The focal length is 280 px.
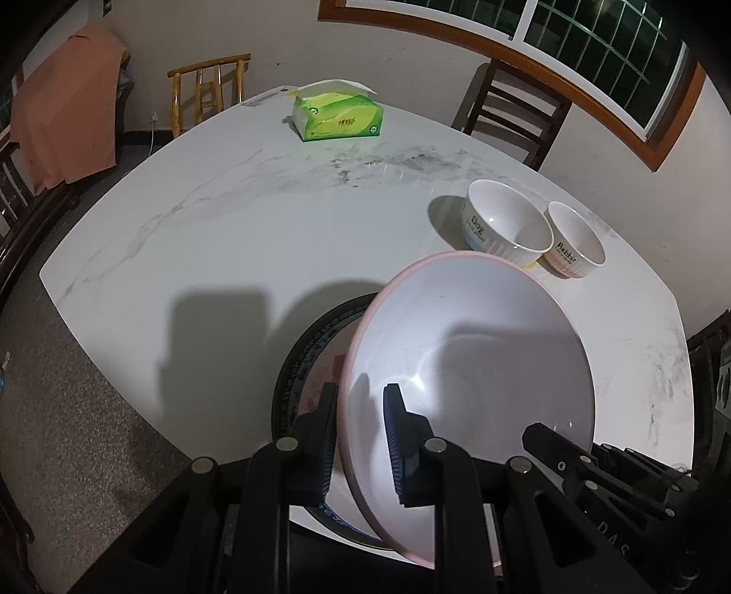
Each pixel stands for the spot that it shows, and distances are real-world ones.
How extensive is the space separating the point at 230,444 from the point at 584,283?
0.489 metres

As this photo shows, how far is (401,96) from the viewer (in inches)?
34.31

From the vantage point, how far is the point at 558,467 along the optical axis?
10.3 centimetres

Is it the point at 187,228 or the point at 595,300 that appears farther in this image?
the point at 595,300

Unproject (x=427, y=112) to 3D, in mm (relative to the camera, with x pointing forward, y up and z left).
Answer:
(898, 832, -275)

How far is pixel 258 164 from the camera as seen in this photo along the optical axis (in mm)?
337

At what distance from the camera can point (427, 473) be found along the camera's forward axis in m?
0.069

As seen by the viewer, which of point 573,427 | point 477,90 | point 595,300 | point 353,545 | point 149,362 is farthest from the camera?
point 477,90

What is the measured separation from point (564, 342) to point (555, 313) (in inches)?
0.78

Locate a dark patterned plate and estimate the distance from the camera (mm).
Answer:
(315,347), 189 mm

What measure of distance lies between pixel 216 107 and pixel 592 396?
1.566m

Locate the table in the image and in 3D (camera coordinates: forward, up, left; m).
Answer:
(251, 237), at (0.272, 0.083, 0.114)

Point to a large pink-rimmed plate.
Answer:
(480, 357)

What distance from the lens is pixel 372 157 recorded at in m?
0.376

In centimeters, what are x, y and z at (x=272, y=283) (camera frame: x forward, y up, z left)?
(24.9, 3.0, 8.1)

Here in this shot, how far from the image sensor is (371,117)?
37.4 centimetres

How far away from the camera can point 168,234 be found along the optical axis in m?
0.261

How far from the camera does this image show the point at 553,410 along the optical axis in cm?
13.7

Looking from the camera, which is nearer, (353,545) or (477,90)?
(353,545)

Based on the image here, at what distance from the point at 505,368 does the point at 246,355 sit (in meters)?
0.194
